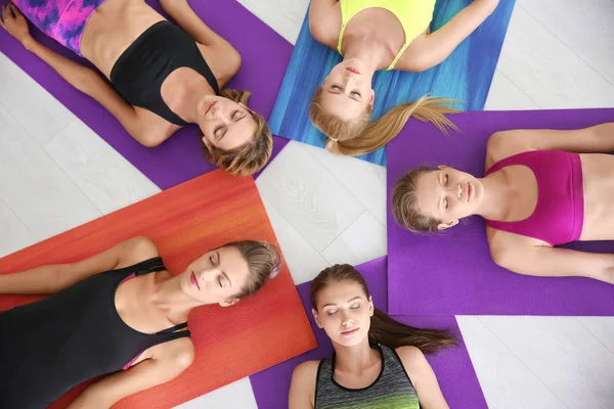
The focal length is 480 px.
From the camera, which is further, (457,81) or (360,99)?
(457,81)

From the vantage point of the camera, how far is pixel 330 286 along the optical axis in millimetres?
2064

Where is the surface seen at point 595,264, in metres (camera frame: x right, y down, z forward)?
(1.33, 0.28, 2.20)

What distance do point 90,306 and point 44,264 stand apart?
1.72 feet

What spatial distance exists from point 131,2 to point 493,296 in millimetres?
2315

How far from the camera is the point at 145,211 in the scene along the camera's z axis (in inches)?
97.6

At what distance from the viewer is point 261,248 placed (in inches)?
83.8

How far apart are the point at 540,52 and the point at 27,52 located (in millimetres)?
2764

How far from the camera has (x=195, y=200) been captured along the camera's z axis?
2482 millimetres

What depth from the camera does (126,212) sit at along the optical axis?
248 centimetres

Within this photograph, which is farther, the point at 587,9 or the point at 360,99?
the point at 587,9

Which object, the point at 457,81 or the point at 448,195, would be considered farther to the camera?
the point at 457,81

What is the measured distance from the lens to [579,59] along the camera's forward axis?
2512mm

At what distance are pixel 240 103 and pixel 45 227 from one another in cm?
123

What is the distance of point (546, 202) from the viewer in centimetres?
211

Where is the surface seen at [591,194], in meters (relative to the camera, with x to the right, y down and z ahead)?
(1.25, -0.04, 2.09)

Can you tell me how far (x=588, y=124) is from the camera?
95.4 inches

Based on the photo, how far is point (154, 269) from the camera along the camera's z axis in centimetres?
224

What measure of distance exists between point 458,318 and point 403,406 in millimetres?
564

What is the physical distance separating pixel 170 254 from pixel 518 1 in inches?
89.8

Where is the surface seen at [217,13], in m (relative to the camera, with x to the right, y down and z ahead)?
(-0.49, -1.05, 2.62)
